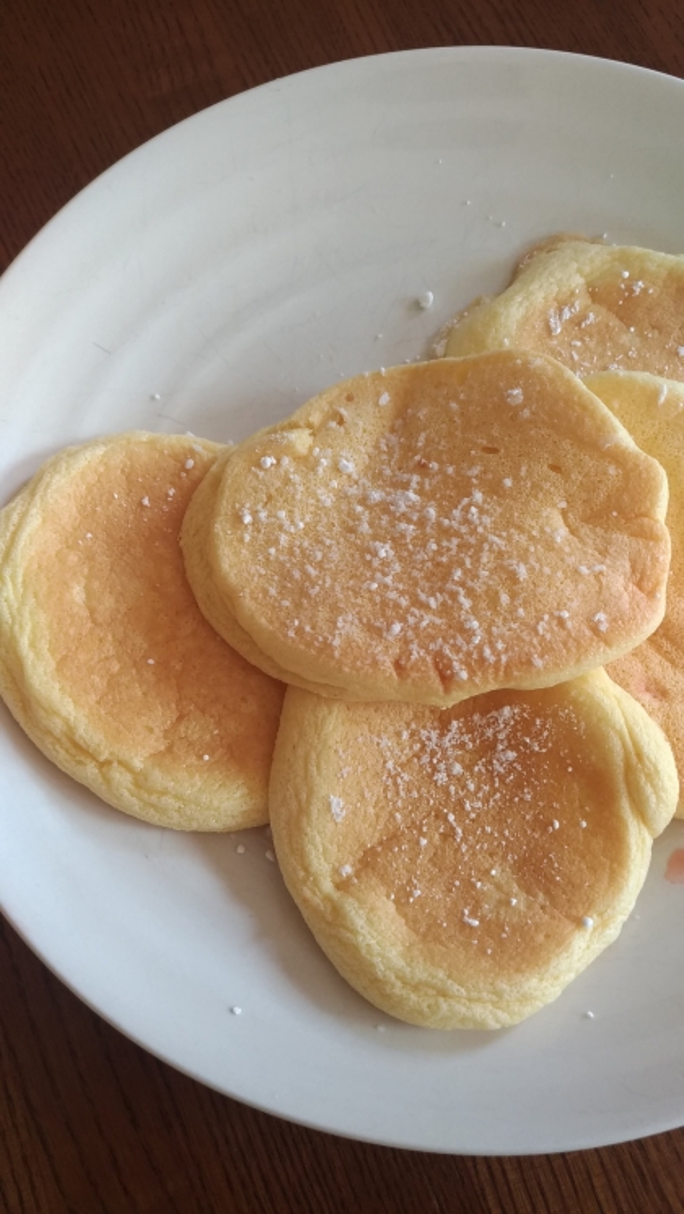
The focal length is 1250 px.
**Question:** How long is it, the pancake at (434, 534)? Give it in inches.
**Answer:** 4.4

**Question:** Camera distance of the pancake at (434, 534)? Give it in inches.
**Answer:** 11.5

